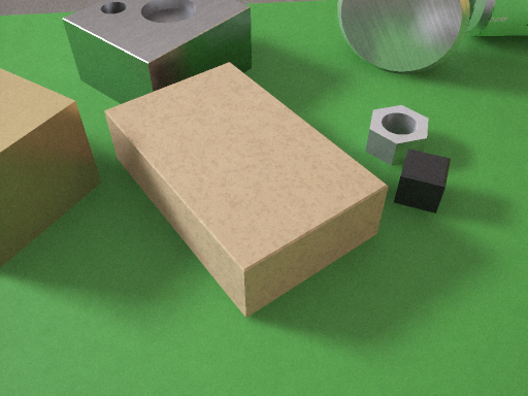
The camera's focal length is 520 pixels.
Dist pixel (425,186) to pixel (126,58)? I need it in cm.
18.3
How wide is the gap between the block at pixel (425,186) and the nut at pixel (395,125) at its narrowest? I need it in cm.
1.0
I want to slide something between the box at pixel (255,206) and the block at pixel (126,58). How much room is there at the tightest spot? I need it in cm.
1.2
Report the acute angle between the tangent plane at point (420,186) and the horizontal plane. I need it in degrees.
88
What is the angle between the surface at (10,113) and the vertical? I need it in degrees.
90
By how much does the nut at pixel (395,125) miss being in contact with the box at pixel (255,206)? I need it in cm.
4.1
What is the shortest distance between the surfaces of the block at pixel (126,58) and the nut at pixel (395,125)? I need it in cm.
10.3
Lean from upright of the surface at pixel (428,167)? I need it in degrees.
90
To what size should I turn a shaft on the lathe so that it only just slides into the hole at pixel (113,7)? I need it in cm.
1.6
